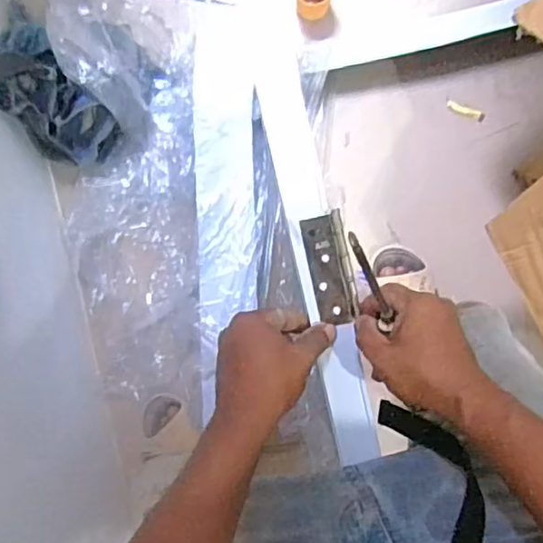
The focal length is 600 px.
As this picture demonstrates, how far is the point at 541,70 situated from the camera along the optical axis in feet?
3.407

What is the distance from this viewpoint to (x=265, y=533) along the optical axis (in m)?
0.481

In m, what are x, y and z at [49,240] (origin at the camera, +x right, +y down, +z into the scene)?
(-0.369, -0.047, 1.008)

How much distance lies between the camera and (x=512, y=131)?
1.070 m

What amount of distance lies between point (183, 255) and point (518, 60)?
0.653 meters

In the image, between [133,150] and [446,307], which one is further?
[133,150]

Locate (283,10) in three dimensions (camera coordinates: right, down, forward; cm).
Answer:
(1.9, -43.2, 106.3)

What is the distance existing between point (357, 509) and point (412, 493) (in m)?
0.047

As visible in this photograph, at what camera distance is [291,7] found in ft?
3.498

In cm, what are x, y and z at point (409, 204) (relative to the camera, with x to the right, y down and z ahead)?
(24.8, -11.6, 110.6)

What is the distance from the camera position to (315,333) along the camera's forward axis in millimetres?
500

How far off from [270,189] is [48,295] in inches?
16.00

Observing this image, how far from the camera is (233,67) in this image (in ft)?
3.341

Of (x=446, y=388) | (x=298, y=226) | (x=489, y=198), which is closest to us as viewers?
(x=446, y=388)

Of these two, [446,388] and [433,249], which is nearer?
[446,388]

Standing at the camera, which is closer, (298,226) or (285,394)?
(285,394)

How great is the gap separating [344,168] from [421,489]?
0.718m

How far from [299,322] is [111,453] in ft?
2.346

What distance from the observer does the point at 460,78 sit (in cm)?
107.7

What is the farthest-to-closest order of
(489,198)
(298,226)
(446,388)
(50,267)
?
(489,198) > (50,267) > (298,226) > (446,388)

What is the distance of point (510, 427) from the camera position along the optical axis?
0.394 m

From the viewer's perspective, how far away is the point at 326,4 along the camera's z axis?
104.7cm

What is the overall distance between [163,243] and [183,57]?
31.3 cm
